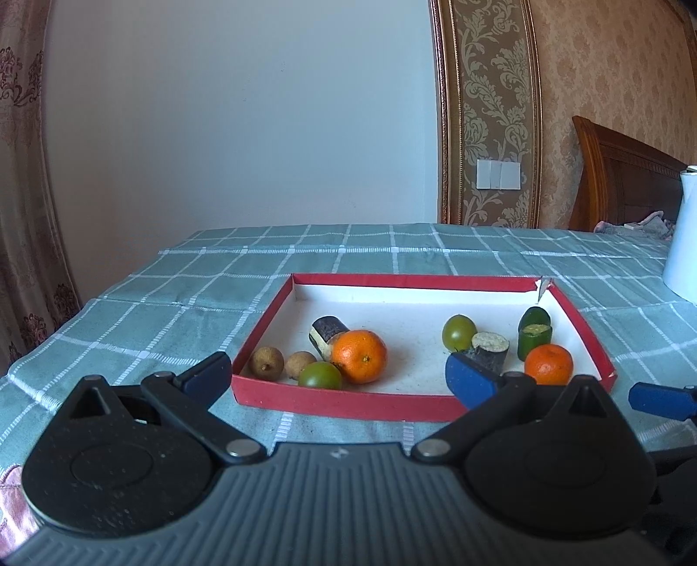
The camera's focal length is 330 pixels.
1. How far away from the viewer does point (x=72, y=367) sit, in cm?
around 26.4 cm
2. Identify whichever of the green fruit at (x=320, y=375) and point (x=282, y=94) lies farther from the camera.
point (x=282, y=94)
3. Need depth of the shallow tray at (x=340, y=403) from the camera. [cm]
around 21.3 cm
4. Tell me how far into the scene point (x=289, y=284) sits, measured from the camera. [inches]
around 14.9 in
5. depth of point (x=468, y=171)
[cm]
around 85.7 cm
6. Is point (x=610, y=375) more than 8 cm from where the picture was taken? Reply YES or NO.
YES
